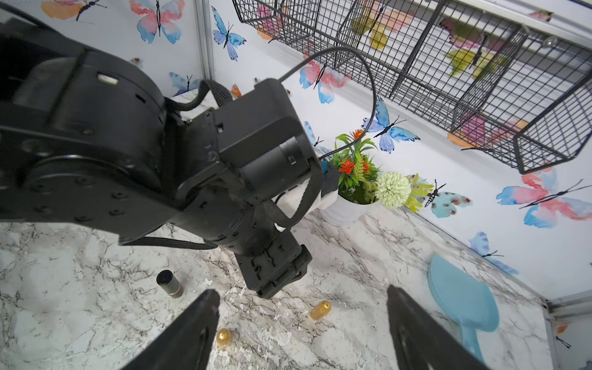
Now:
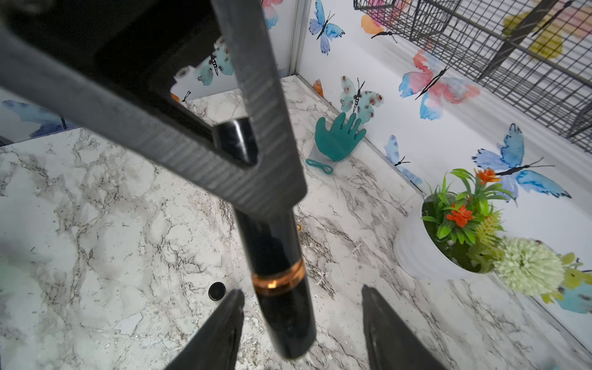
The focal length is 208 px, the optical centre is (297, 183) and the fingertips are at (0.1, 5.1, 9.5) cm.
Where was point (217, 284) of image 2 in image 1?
[163, 272]
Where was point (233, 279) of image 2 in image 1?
[182, 272]
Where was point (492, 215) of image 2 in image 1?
[368, 161]
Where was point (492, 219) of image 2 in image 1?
[368, 164]
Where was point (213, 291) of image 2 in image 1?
[159, 278]
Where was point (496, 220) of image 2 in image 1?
[371, 164]
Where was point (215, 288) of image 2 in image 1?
[162, 275]
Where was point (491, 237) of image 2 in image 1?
[368, 175]
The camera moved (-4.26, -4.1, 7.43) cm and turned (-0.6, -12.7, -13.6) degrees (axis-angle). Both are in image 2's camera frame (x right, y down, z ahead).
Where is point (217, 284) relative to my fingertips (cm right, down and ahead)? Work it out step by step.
Match in image 1: (163, 272)
Lens distortion: small
Without the rotation = (163, 272) rotated by (0.6, 12.7, 13.6) degrees = (207, 235)
Shift in y = 235 - 284 = -49 px
Pixels from centre = 235 - 183 = 52 px
Depth = (focal length · move down - pixels from centre · move ahead) / shift = (208 · (-4.1) - 52 · 7.43) / (-49) = (-852.8 - 386.36) / (-49) = -1239.16 / (-49) = 25.3 cm
Right of the camera ≈ -9.7 cm
Down from the camera ≈ 11.4 cm
Offset = (right, down, depth) - fingertips = (-9.7, 11.4, 25.3) - (0.1, 5.1, 9.5) = (-9.8, 6.3, 15.8) cm
Between the fingers? no
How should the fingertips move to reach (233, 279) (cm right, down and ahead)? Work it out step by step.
Match in image 1: (182, 272)
Lens distortion: small
Without the rotation = (182, 272) rotated by (0.6, 12.7, 13.6) degrees = (221, 240)
Shift in y = 240 - 279 = -39 px
Pixels from centre = 240 - 183 = 57 px
Depth = (focal length · move down - pixels from centre · move ahead) / shift = (208 · (-4.1) - 57 · 7.43) / (-39) = (-852.8 - 423.51) / (-39) = -1276.31 / (-39) = 32.7 cm
Right of the camera ≈ -10.1 cm
Down from the camera ≈ 14.2 cm
Offset = (right, down, depth) - fingertips = (-10.1, 14.2, 32.7) - (0.1, 5.1, 9.5) = (-10.2, 9.1, 23.2) cm
Between the fingers? no
